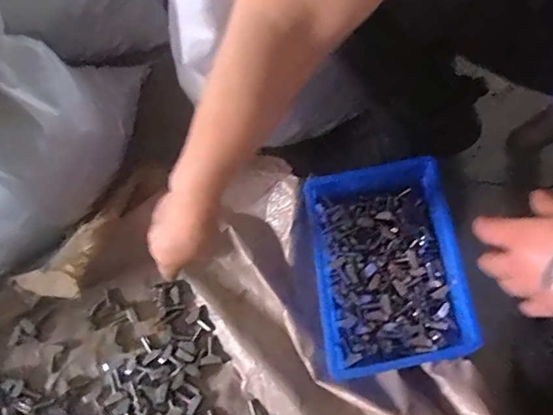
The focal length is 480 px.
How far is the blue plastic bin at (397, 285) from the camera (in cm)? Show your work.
Edges: (367, 167), (408, 367)
Physical size ≈ 25.5 cm
Apparent size = √((408 − 367)² + (367 − 167)²) = 204 px
Distance = focal length × physical size ÷ apparent size = 480 × 25.5 ÷ 204 = 60.0 cm
